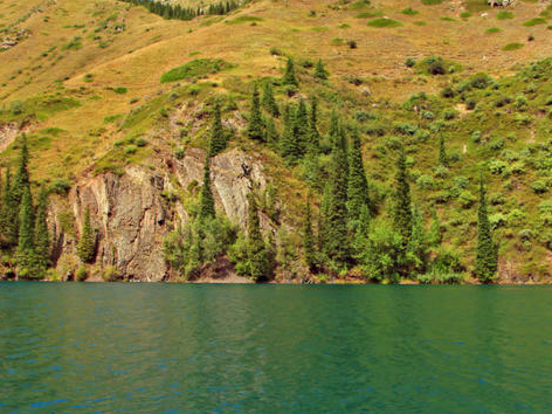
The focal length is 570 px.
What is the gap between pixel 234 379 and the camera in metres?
28.3

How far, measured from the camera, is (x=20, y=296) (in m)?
77.7

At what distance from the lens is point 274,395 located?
25382 mm

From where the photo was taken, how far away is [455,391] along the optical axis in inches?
1016

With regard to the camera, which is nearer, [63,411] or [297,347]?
[63,411]

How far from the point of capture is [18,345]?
125 ft

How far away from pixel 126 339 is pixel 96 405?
17.0m

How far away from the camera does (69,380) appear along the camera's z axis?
28.3 meters

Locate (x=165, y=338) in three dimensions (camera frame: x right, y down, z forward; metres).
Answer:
(-7.92, 9.58, 41.19)

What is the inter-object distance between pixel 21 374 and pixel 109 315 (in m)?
26.5

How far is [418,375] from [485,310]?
3264 cm

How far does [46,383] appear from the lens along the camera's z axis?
27.8 meters

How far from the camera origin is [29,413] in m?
22.9

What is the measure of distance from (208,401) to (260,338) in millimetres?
16423

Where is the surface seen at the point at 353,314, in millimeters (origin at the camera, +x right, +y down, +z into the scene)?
(7809, 10799, 56158)

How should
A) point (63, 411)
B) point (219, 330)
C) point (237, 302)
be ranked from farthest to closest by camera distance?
1. point (237, 302)
2. point (219, 330)
3. point (63, 411)

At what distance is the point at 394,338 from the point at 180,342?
15.2 meters

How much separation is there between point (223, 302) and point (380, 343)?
111 feet

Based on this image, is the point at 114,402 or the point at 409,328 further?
the point at 409,328

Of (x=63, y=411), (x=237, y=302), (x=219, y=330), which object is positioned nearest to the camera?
(x=63, y=411)

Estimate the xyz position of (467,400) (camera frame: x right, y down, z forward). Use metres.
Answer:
(8.38, 8.52, 24.31)

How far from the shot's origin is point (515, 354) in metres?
33.8

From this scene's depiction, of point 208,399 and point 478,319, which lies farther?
point 478,319
